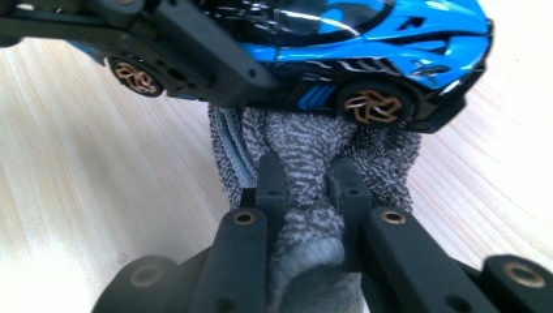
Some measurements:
Q1. Assuming grippers parked at each side edge of the image and the closer one picks things up, will the left gripper pick up the bronze-spoked wheel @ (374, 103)?
A1. No.

Q2. Which half of the picture (right or left) would you mask so that the bronze-spoked wheel disappears?
A2. Right.

